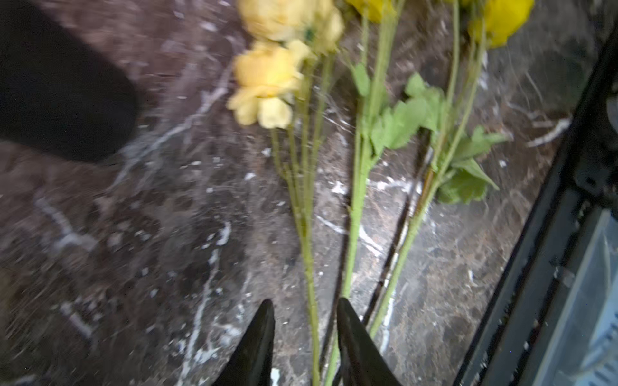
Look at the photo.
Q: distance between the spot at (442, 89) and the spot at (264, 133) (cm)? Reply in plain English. The 3D distance between the spot at (442, 89) and the spot at (264, 133) comes to 19.6 cm.
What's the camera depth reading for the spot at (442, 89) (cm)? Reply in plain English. The z-distance from the camera to the spot at (442, 89) is 23.2 cm.
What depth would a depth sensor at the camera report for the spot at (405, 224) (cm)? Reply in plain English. In this image, the depth of the spot at (405, 224) is roughly 21.6 cm.
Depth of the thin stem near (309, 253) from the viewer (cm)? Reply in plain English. The camera is separated from the thin stem near (309, 253) by 20.5 cm.
